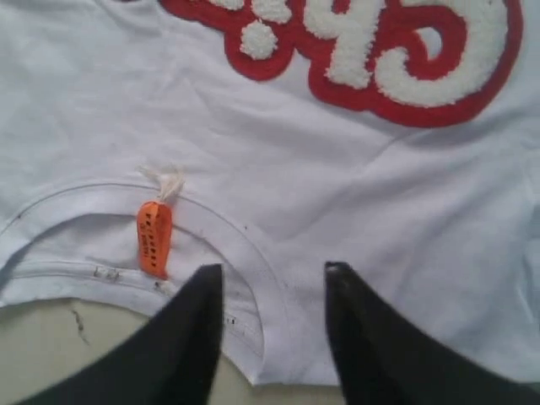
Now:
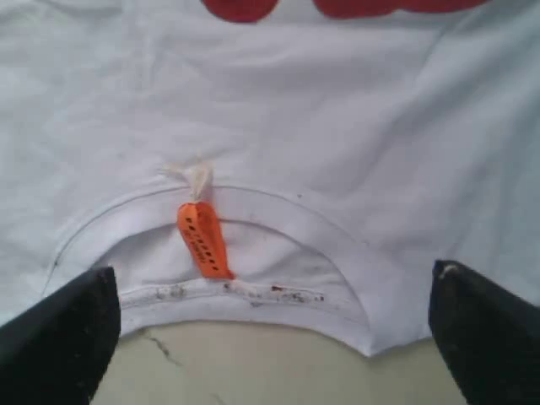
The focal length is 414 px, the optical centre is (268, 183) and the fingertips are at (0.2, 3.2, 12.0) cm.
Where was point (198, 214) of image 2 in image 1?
[158, 214]
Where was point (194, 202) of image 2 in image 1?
[158, 203]
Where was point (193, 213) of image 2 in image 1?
[154, 211]
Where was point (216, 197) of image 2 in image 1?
[178, 206]
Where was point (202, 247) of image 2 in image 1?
[149, 243]
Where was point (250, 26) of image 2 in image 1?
[254, 83]
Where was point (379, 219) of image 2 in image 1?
[301, 268]
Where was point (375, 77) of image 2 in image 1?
[335, 155]
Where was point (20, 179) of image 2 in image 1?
[20, 136]
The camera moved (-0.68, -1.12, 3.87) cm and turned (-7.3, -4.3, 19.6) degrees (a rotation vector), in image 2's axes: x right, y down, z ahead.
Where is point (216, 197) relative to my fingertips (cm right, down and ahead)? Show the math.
Same point in image 1: (178, 206)
Lens distortion: small
Corrected for the turn = (178, 206) rotated by (7.3, 4.3, -19.6) degrees = (214, 177)
Disparity in y = 177 - 197 = -20 px
Pixels from centre = 177 - 183 = -6 px
Depth = (focal length * move down - pixels from centre * move ahead) / disparity = (414 * (-1.12) - (-6) * 3.87) / (-20) = (-463.68 - (-23.22)) / (-20) = -440.46 / (-20) = 22.0 cm
Right of the camera = (x - centre x) * depth / focal length = (216 - 268) * 22.0 / 414 = -2.8 cm
Down from the camera = (y - centre y) * depth / focal length = (197 - 183) * 22.0 / 414 = 0.7 cm
Offset = (right, down, depth) - fingertips = (-2.8, 0.7, 22.0) - (0.2, 3.2, 12.0) = (-3.0, -2.5, 10.0) cm
Between the fingers? no
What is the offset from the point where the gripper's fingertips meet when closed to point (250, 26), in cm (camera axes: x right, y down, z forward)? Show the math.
Same point in image 1: (254, 83)
Lens distortion: small
Corrected for the turn = (254, 83) rotated by (7.3, 4.3, -19.6) degrees = (241, 32)
Disparity in x = 241 - 250 = -9 px, too small to triangulate
Estimated depth ~ 18.8 cm
Right of the camera = (x - centre x) * depth / focal length = (250 - 268) * 18.8 / 414 = -0.8 cm
Down from the camera = (y - centre y) * depth / focal length = (26 - 183) * 18.8 / 414 = -7.1 cm
Offset = (right, down, depth) - fingertips = (-0.8, -7.1, 18.8) - (0.2, 3.2, 12.0) = (-1.0, -10.3, 6.8) cm
Between the fingers? no
